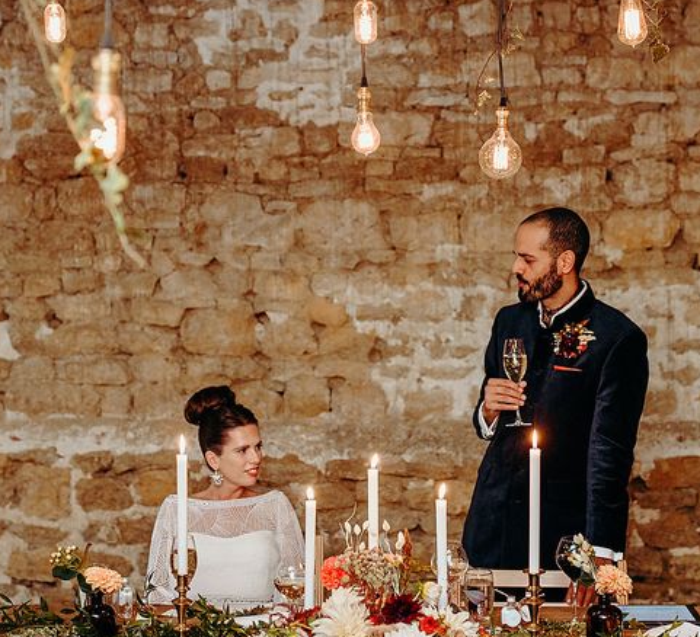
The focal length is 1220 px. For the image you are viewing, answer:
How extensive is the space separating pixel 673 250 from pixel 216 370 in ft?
6.67

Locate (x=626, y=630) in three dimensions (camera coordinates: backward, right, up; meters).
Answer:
(-3.12, 0.69, -0.78)

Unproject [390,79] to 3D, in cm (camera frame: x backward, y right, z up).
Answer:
(-532, 18, 104)

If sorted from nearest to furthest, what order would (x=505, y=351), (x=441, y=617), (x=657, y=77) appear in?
(x=441, y=617) → (x=505, y=351) → (x=657, y=77)

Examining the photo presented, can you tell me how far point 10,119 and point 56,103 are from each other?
0.71 ft

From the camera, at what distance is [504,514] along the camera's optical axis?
415 cm

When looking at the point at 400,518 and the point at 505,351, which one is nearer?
the point at 505,351

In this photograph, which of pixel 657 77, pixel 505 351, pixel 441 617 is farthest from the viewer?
pixel 657 77

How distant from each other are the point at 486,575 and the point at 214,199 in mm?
2804

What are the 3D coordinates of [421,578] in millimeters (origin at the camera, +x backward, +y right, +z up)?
(-3324, 191, -700)

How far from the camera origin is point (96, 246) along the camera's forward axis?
5.35 m

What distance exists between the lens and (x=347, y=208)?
5.33 meters

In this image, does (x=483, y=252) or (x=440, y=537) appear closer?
(x=440, y=537)

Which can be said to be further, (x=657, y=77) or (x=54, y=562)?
(x=657, y=77)

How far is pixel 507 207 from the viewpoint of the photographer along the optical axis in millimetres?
5310

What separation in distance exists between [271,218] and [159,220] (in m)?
0.49

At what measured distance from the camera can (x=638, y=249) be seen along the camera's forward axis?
5313 millimetres

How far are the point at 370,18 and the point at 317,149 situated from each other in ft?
6.35

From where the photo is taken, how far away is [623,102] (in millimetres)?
5308

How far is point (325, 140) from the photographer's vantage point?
5328 mm

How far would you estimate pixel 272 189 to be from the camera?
17.5 ft

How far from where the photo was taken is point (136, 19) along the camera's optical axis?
5.34 metres

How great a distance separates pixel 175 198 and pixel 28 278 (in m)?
0.75
